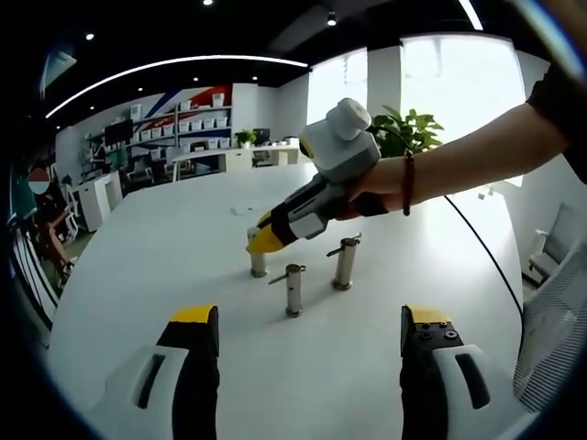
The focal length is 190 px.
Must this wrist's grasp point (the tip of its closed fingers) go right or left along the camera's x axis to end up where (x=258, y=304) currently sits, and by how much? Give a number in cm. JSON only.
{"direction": "left", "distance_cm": 5.7}

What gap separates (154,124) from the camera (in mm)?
3385

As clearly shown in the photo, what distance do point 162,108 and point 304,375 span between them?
19.673ft

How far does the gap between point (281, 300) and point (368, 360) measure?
0.120m

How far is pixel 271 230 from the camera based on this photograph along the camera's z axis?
0.214m

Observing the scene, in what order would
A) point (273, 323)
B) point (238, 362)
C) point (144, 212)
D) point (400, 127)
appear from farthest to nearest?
point (400, 127) > point (144, 212) > point (273, 323) > point (238, 362)

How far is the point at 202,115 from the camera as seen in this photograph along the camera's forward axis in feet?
13.182

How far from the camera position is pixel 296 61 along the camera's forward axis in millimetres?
3158

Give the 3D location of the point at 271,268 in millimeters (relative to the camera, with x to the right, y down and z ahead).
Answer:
(-49, 64, 267)

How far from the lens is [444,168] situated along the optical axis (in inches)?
6.19

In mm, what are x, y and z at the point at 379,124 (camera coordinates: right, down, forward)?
(325, -436, 733)

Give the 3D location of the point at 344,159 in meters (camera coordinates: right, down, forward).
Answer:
(0.037, -0.061, 0.177)

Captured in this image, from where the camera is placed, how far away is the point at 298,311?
0.193 m

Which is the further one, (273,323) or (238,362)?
(273,323)

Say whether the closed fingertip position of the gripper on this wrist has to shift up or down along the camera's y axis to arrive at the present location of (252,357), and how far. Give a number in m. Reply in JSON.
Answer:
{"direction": "down", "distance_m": 0.065}

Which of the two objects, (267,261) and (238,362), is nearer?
(238,362)

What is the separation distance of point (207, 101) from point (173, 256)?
223.16 inches

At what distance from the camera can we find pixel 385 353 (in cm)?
14.5

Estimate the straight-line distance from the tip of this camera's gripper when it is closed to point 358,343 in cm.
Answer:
8.9

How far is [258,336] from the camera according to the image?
0.164 meters

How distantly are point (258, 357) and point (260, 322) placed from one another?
0.044 m

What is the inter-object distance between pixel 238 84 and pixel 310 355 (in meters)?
6.024

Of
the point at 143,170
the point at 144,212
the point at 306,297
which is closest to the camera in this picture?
the point at 306,297

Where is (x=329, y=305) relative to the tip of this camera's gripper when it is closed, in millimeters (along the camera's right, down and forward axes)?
(24, 36, 92)

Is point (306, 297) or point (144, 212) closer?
point (306, 297)

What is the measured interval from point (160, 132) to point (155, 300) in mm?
5421

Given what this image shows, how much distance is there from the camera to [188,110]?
3.700m
